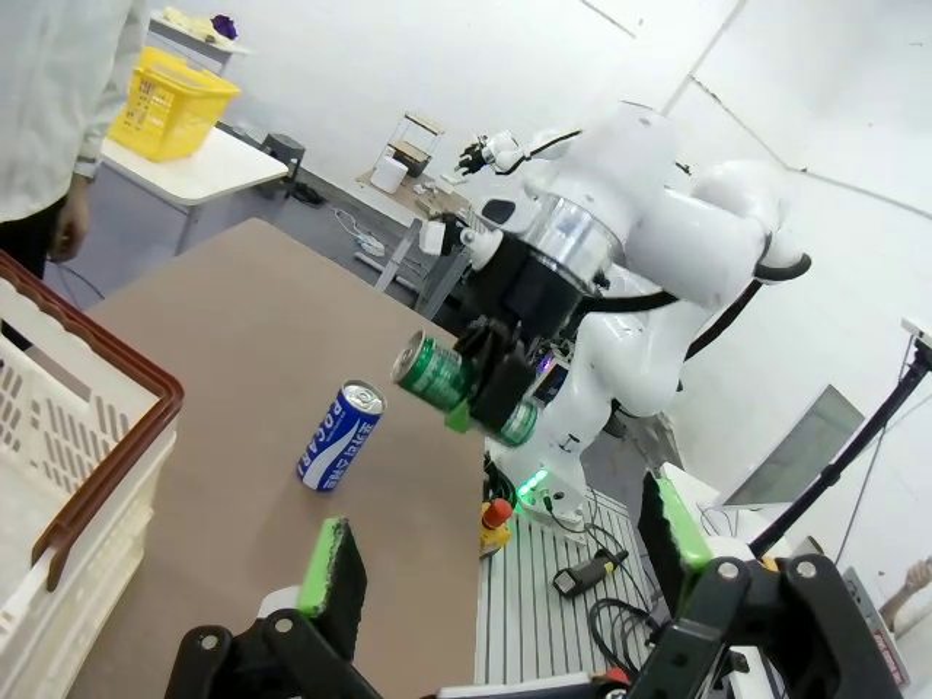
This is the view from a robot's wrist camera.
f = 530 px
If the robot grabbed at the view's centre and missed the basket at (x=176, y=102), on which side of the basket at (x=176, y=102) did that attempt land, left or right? Right.
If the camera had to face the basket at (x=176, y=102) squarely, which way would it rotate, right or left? Left.
